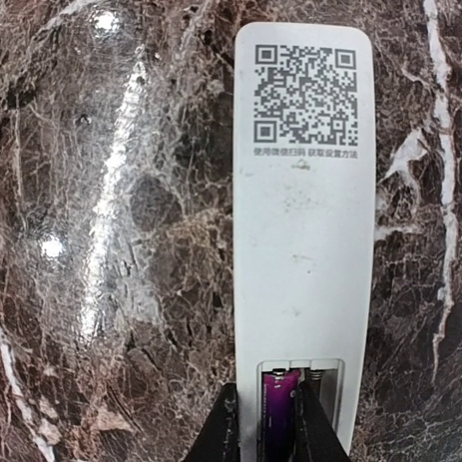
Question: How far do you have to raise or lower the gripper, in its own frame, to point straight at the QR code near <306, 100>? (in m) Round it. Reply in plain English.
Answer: The gripper's vertical error to the QR code near <306, 100>, expressed in its own frame, is 0.08 m up.

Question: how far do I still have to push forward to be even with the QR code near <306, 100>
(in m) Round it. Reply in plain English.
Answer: To be level with the QR code near <306, 100>, the gripper must still advance 0.02 m.

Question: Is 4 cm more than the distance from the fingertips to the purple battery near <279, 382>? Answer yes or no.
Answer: yes

